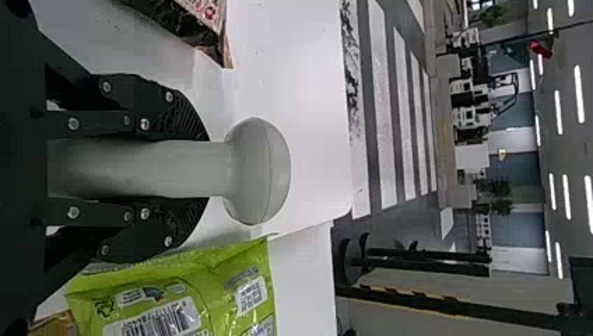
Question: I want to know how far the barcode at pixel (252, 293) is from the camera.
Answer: 24.3 cm

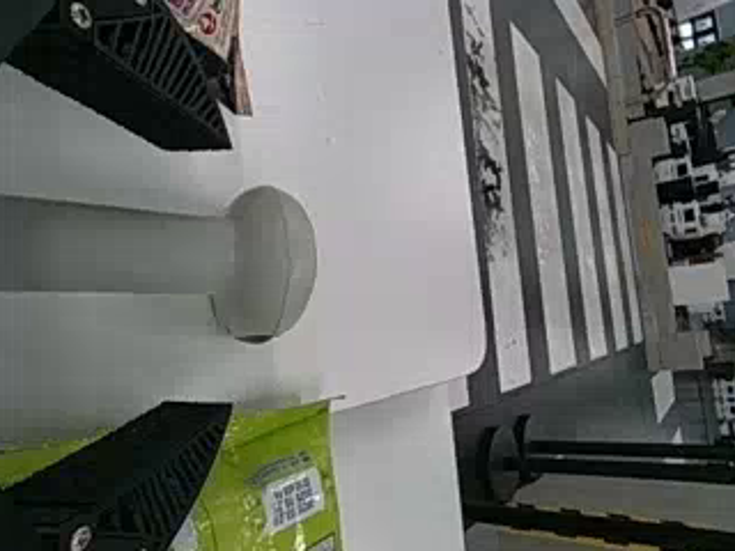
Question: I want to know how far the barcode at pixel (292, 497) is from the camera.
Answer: 23.0 cm

